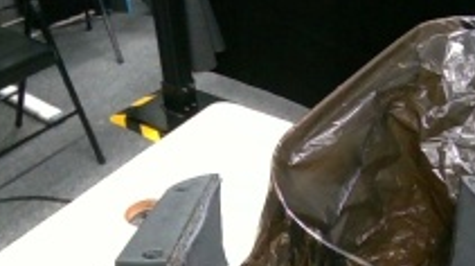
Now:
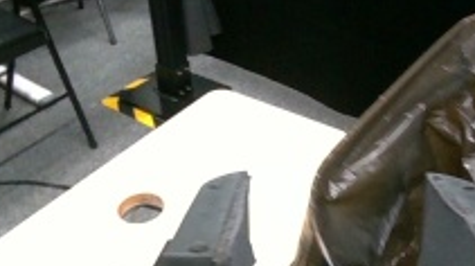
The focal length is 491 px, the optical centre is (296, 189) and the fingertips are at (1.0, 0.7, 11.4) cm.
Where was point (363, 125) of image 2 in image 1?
[322, 108]
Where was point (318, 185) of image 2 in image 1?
[280, 152]
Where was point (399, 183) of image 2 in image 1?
[356, 158]
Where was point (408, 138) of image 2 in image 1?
[362, 120]
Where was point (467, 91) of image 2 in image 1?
[422, 85]
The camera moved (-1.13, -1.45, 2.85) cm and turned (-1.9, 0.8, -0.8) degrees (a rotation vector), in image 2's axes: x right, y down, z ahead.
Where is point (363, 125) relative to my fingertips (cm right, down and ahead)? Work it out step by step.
Same point in image 1: (322, 108)
Lens distortion: small
With the camera's turn undone = (322, 108) rotated by (1.9, -0.8, 0.8) degrees = (317, 92)
Disparity in x = 317 - 363 = -46 px
Pixels from centre = 317 - 296 = 21 px
Depth = (focal length * move right - pixels from centre * move ahead) / disparity = (491 * (-1.13) - 21 * 2.85) / (-46) = (-554.83 - 59.85) / (-46) = -614.68 / (-46) = 13.4 cm
Right of the camera = (x - centre x) * depth / focal length = (363 - 296) * 13.4 / 491 = 1.8 cm
Down from the camera = (y - centre y) * depth / focal length = (125 - 189) * 13.4 / 491 = -1.7 cm
Offset = (right, down, depth) - fingertips = (1.8, -1.7, 13.4) - (1.0, 0.7, 11.4) = (0.8, -2.4, 2.0) cm
Between the fingers? no
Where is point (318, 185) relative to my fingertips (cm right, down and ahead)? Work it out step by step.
Same point in image 1: (280, 152)
Lens distortion: small
With the camera's turn undone = (280, 152) rotated by (1.9, -0.8, 0.8) degrees = (274, 135)
Disparity in y = 135 - 185 = -50 px
Pixels from centre = 135 - 189 = -54 px
Depth = (focal length * move down - pixels from centre * move ahead) / disparity = (491 * (-1.45) - (-54) * 2.85) / (-50) = (-711.95 - (-153.9)) / (-50) = -558.05 / (-50) = 11.2 cm
Right of the camera = (x - centre x) * depth / focal length = (318 - 296) * 11.2 / 491 = 0.5 cm
Down from the camera = (y - centre y) * depth / focal length = (185 - 189) * 11.2 / 491 = -0.1 cm
Offset = (right, down, depth) - fingertips = (0.5, -0.1, 11.2) - (1.0, 0.7, 11.4) = (-0.5, -0.8, -0.2) cm
Between the fingers? yes
